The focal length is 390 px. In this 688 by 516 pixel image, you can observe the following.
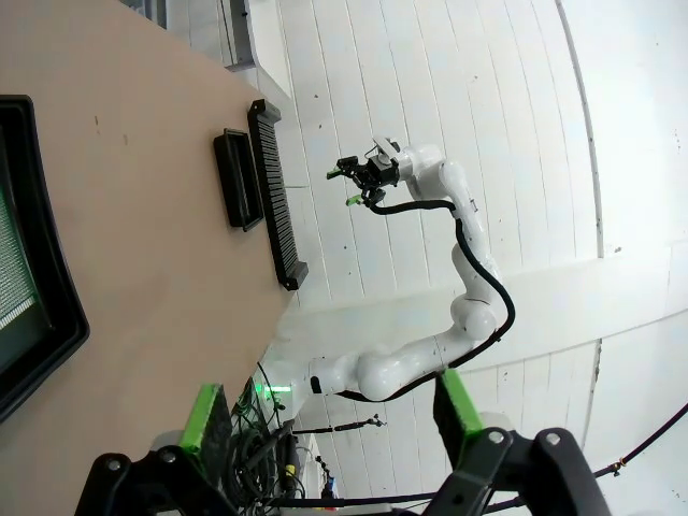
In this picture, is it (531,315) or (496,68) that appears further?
(531,315)

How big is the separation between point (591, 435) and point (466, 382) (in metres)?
1.24

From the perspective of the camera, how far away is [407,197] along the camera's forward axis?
6.860 feet

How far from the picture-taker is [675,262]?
1975 millimetres

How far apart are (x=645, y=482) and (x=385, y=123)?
3802 mm

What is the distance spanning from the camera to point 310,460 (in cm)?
122.0

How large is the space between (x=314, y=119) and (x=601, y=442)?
3.11 meters

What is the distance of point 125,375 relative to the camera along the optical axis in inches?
12.78

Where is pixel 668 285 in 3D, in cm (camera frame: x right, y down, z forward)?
(224.6, 15.4, 200.7)

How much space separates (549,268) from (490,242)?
0.41 metres

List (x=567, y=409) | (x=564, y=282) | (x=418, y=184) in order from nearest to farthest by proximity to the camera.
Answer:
(x=418, y=184)
(x=564, y=282)
(x=567, y=409)

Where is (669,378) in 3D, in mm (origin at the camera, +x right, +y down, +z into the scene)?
(2546, 904, 2158)

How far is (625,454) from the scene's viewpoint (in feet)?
7.68

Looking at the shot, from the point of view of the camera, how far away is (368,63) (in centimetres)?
196.3

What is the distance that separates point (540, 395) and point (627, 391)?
77.1 cm

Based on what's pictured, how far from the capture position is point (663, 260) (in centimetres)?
198.2

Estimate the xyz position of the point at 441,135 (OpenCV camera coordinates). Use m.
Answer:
(0.542, -0.700, 2.018)

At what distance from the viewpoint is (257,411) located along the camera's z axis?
101.1 centimetres

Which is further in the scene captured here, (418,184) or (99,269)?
(418,184)

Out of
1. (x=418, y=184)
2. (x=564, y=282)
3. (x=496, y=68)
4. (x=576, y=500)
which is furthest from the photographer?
(x=564, y=282)

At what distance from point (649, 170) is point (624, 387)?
5.046 ft

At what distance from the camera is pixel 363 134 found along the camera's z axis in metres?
2.05

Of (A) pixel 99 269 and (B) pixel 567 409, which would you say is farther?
(B) pixel 567 409
